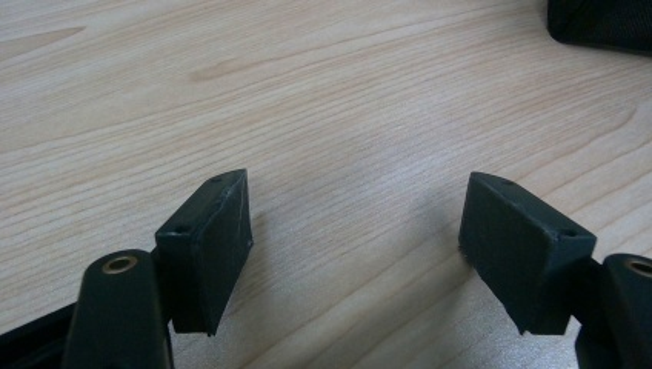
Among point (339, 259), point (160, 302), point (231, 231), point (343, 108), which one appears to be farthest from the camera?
point (343, 108)

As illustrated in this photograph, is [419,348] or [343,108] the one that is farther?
[343,108]

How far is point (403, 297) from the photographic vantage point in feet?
0.317

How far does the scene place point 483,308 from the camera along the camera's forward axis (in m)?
0.095

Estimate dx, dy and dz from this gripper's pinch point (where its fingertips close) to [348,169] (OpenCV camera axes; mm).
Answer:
(-2, -13, 3)

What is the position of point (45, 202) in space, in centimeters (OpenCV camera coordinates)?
(-9.4, 0.6, 11.1)

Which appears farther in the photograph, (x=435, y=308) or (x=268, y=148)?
(x=268, y=148)

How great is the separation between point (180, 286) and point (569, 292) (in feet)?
0.238

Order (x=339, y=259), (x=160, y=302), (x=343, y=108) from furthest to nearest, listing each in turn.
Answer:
(x=343, y=108)
(x=339, y=259)
(x=160, y=302)

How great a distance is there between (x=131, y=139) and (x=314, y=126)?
68mm

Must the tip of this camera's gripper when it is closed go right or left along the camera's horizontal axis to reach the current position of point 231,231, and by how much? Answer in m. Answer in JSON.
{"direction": "left", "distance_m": 0.031}

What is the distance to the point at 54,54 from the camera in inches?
5.65

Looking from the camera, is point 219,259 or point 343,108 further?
point 343,108

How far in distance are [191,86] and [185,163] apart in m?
0.037

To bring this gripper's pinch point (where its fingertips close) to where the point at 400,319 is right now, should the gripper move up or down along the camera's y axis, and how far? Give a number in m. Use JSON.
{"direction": "down", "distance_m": 0.030}

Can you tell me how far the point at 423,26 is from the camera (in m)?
0.152

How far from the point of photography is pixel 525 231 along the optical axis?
65mm

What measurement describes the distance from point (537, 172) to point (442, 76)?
0.053 metres

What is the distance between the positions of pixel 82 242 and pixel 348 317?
3.38 inches

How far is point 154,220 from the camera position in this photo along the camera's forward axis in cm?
10.8

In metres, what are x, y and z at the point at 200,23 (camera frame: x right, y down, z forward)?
(-0.058, -0.074, 0.153)

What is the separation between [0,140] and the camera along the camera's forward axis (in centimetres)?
12.2

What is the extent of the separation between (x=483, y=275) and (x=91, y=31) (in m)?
0.186

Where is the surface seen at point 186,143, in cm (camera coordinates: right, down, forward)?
(-5.1, -1.5, 12.2)

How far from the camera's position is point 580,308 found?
0.060 meters

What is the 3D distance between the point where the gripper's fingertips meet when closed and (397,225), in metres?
0.016

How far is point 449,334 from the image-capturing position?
0.092 metres
